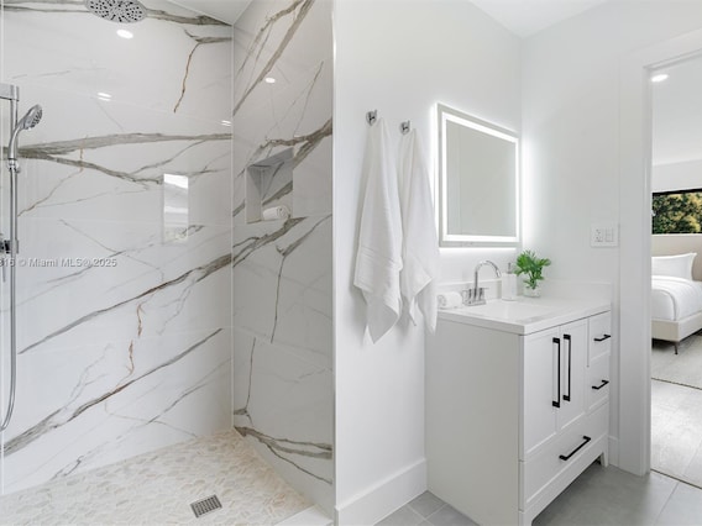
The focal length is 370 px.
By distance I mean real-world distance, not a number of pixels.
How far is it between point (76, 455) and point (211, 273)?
1.08 m

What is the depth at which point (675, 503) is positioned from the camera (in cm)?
164

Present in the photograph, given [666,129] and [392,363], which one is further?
[666,129]

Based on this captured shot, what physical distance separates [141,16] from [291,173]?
114cm

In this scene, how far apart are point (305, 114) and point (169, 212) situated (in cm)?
99

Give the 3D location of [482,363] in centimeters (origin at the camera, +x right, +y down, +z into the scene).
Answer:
(55, 42, 154)

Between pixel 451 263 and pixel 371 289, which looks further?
pixel 451 263

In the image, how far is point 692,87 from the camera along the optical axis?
117 inches

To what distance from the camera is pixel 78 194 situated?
1.79m

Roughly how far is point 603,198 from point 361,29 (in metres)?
1.57

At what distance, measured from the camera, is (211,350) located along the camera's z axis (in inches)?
87.3

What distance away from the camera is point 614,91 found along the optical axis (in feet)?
6.55

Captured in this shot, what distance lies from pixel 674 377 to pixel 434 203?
2.91 metres

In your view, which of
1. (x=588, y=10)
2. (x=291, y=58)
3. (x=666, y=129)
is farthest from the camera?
(x=666, y=129)

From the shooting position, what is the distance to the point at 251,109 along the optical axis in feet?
6.71

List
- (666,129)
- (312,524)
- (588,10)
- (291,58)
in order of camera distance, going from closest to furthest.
1. (312,524)
2. (291,58)
3. (588,10)
4. (666,129)

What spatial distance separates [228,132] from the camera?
7.39ft

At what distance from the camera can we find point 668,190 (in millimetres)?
5685

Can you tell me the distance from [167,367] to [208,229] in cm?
81

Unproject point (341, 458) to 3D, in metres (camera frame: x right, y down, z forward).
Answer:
(-0.04, 0.79, 1.48)

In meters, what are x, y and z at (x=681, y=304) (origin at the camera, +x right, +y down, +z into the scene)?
(3.53, 0.44, 3.91)

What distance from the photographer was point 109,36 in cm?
187

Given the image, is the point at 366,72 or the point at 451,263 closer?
the point at 366,72
